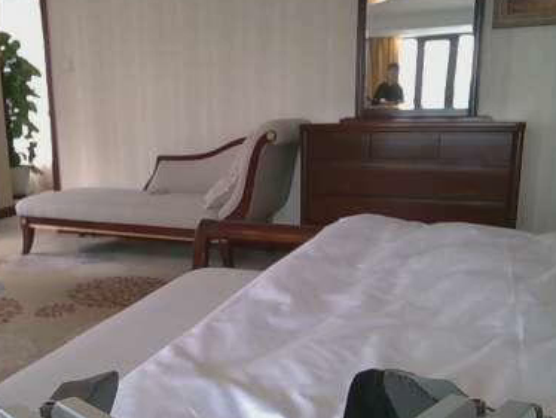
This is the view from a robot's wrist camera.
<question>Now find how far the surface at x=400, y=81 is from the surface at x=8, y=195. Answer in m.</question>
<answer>roughly 3.44 m</answer>
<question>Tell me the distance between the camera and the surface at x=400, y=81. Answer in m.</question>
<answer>roughly 3.58 m</answer>
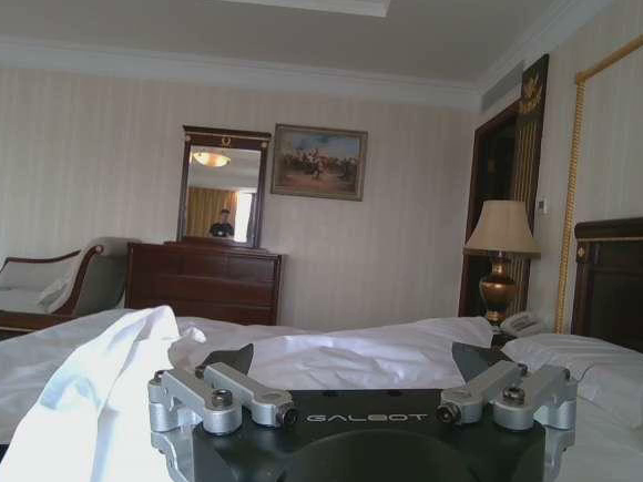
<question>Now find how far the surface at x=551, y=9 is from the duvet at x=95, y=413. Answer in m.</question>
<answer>roughly 3.04 m</answer>
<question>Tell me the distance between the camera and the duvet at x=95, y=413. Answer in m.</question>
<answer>roughly 0.40 m</answer>
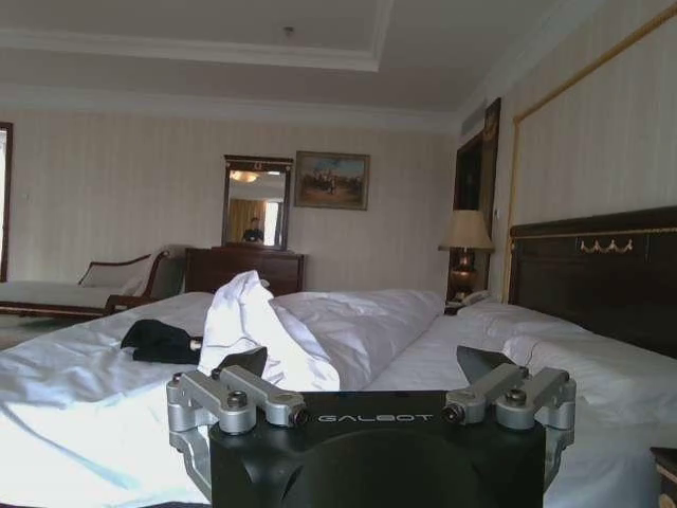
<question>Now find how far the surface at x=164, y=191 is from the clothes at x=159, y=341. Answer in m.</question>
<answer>roughly 3.61 m</answer>
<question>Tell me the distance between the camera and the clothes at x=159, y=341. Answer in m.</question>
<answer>roughly 1.24 m</answer>
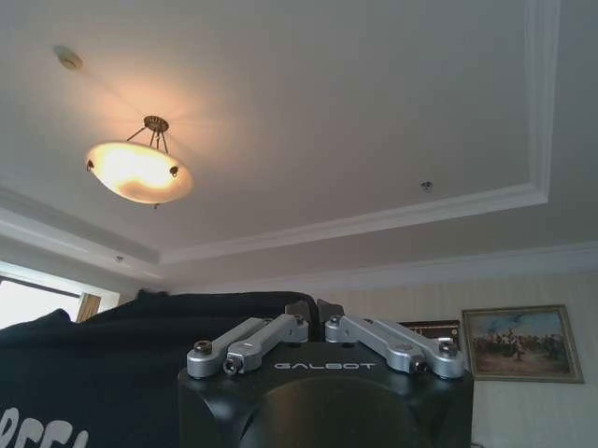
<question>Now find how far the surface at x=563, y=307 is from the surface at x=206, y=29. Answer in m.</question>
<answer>roughly 2.99 m</answer>
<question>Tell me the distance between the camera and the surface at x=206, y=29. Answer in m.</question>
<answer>roughly 1.51 m</answer>
